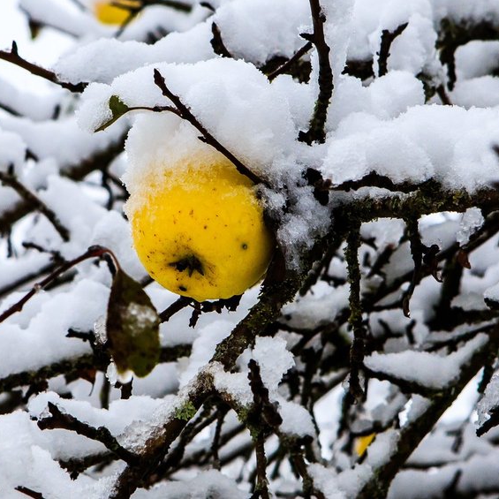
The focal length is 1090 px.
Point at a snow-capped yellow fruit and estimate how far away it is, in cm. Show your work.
Pixel: (200, 230)
Opposite edges: (137, 183), (260, 278)
Span in the image = √((260 − 137)² + (278 − 183)²) = 155 px
True span ≈ 7.9 cm
Distance = focal length × true span / span in the image = 1090 × 7.9 / 155 = 55.6 cm
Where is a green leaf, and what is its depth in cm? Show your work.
Pixel: (132, 328)
Opposite edges: (122, 272), (140, 376)
Span in the image = √((140 − 122)² + (376 − 272)²) = 106 px
True span ≈ 4.6 cm
Distance = focal length × true span / span in the image = 1090 × 4.6 / 106 = 47.3 cm
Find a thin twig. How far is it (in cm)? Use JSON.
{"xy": [52, 278], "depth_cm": 50.1}
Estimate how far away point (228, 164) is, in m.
0.558
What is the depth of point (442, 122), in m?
0.569
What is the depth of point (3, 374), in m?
0.694
